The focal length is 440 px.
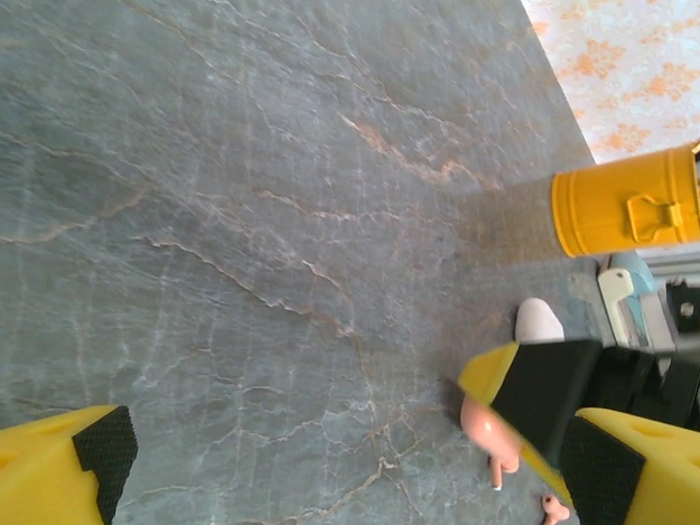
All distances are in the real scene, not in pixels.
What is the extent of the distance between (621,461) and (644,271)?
1.785 feet

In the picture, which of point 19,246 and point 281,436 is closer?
point 19,246

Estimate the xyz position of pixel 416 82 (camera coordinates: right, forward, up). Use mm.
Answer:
(41, 273, 112)

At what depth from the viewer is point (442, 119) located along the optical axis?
11.55 inches

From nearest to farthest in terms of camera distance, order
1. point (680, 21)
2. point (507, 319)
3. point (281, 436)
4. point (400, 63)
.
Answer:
1. point (281, 436)
2. point (400, 63)
3. point (507, 319)
4. point (680, 21)

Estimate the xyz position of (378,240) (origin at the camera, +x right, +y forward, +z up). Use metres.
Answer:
(0.014, 0.225, 0.011)

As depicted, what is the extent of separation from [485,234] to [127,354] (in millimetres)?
257

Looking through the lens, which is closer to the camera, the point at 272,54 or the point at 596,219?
the point at 272,54

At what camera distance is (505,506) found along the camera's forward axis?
297 mm

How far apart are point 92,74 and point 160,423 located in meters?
0.108

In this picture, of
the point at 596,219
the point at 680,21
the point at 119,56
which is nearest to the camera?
the point at 119,56

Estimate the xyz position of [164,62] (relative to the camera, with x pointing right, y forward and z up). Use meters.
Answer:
(-0.063, 0.149, 0.068)

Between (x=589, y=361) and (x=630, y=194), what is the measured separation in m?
0.269

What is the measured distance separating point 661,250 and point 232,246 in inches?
35.70

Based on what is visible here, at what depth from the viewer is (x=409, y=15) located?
27.7 centimetres

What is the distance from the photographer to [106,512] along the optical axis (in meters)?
0.085

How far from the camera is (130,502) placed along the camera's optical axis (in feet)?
0.409

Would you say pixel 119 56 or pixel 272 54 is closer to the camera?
pixel 119 56

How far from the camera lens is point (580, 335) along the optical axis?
468mm

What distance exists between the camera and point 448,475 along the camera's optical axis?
249 mm

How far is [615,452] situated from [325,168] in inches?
6.20

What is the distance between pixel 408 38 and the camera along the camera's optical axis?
0.895ft

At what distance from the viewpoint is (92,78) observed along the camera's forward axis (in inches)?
5.14
